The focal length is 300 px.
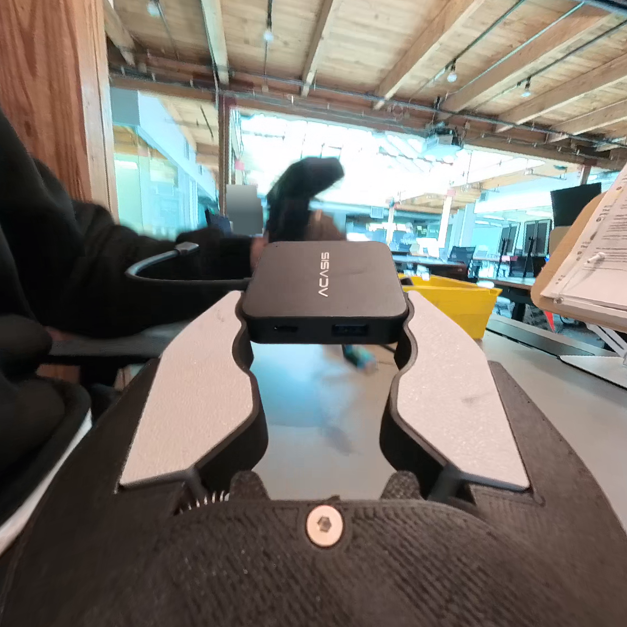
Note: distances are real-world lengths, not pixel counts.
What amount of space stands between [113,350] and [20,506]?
0.299 m

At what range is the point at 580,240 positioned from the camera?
0.486m

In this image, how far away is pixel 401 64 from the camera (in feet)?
13.519

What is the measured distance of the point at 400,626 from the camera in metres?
0.040

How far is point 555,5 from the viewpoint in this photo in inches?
119.58

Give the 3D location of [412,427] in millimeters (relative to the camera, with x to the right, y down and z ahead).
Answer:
(23, 26, 70)

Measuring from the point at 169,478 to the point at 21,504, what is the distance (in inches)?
10.27

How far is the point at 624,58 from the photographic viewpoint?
3644 mm

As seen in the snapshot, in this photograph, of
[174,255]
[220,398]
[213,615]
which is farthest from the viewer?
[174,255]

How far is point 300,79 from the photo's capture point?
4.797m

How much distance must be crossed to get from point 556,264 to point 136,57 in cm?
589.4

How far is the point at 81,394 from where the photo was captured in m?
0.345

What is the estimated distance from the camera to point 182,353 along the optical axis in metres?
0.093

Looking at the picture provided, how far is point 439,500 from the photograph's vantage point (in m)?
0.066

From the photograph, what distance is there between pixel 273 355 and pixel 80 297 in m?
0.250

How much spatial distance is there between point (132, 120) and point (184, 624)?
19.695 ft

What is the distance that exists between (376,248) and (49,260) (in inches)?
15.29

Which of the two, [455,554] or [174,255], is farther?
[174,255]

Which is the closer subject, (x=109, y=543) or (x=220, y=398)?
(x=109, y=543)

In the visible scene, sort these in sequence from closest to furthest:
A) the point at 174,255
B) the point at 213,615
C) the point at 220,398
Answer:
the point at 213,615 → the point at 220,398 → the point at 174,255

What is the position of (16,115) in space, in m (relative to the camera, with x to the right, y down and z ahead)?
(-0.654, -0.438, 0.699)

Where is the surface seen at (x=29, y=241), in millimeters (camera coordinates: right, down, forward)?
(-295, -75, 330)
